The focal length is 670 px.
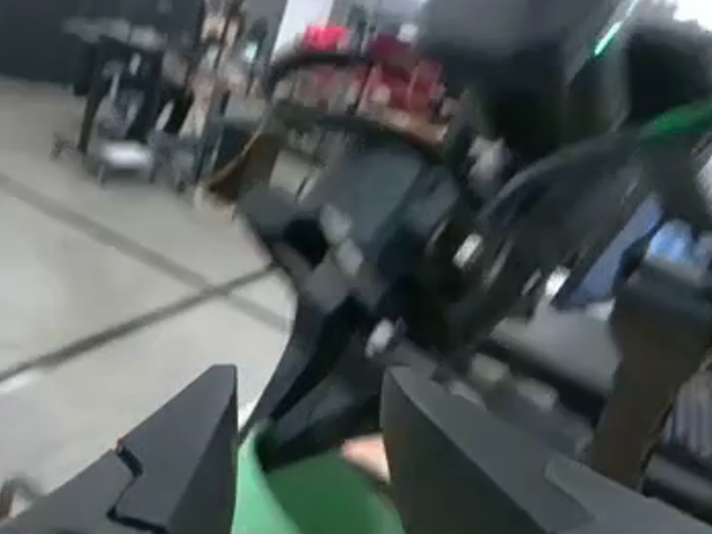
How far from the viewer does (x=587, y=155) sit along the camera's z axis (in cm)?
27.2

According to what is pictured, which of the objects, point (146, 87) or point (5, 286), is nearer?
point (5, 286)

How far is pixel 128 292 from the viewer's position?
116.38 inches

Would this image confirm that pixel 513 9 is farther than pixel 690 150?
No

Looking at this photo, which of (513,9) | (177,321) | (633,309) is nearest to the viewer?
(513,9)

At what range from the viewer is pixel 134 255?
133.14 inches

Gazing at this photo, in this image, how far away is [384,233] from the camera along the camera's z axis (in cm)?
26.5

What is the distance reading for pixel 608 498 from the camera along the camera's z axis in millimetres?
68

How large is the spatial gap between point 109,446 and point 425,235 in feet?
6.393

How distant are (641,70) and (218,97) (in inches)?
181.38

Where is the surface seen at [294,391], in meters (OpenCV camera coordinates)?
(-0.026, 0.052, 0.277)

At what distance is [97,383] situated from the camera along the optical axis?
222.9 cm

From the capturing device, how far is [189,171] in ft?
15.235

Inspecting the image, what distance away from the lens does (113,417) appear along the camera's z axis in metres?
2.092

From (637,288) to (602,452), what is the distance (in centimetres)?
16.8

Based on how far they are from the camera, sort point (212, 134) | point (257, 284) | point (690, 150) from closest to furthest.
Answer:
1. point (690, 150)
2. point (257, 284)
3. point (212, 134)

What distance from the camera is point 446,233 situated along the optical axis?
0.263 m

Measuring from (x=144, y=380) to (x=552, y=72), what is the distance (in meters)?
2.329

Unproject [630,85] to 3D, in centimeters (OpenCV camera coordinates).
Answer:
(11.3, -7.6, 29.8)

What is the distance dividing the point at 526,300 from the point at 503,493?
0.232 meters

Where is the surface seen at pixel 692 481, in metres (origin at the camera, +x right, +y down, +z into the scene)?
(0.441, 0.286, 0.953)

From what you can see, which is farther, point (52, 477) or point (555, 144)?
point (52, 477)

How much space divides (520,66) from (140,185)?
15.078ft
